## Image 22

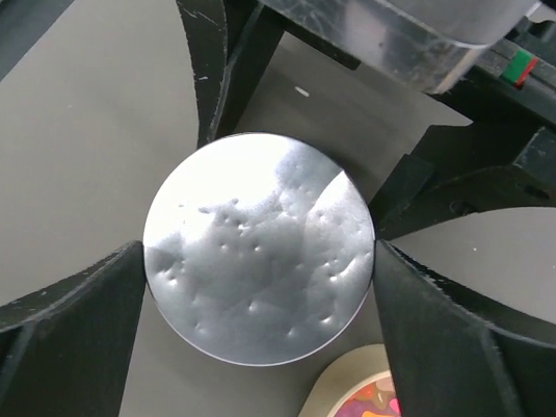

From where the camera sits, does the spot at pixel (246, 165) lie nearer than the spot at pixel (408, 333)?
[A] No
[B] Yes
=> [A] No
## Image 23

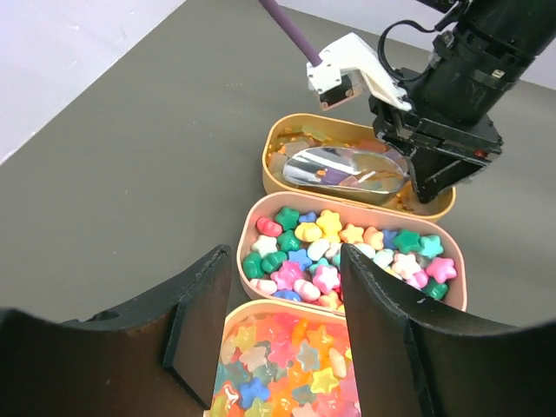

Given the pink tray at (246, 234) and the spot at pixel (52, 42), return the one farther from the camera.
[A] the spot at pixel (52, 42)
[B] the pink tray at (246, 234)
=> [A] the spot at pixel (52, 42)
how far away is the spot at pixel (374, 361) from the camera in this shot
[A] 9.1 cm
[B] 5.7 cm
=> [A] 9.1 cm
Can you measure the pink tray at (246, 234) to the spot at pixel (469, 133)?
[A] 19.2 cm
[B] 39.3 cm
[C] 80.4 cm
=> [A] 19.2 cm
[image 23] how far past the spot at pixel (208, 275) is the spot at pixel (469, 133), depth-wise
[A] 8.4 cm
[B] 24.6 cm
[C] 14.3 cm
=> [C] 14.3 cm
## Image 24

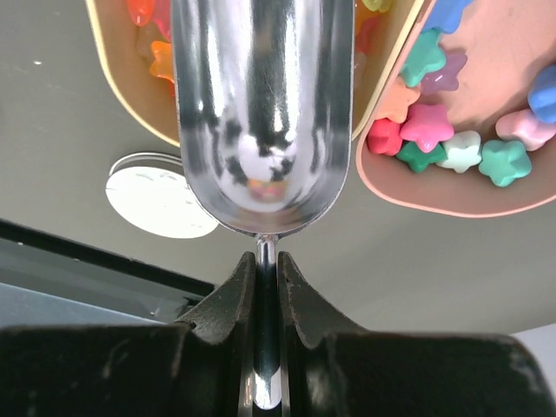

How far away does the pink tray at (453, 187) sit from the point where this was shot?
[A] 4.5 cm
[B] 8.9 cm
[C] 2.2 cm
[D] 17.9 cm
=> [D] 17.9 cm
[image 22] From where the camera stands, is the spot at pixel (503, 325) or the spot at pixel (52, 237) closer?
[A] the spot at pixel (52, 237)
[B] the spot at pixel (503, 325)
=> [B] the spot at pixel (503, 325)
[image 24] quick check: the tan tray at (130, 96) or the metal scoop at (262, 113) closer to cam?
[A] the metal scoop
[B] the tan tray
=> [A] the metal scoop
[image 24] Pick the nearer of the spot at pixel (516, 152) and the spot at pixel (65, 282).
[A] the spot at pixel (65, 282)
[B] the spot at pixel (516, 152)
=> [B] the spot at pixel (516, 152)
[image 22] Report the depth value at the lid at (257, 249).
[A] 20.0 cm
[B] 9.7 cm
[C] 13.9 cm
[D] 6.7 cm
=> [C] 13.9 cm
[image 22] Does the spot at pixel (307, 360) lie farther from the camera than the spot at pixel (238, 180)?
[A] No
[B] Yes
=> [B] Yes
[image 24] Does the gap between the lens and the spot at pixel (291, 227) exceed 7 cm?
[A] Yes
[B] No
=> [A] Yes
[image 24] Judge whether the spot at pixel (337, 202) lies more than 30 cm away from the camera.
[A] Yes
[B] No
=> [B] No
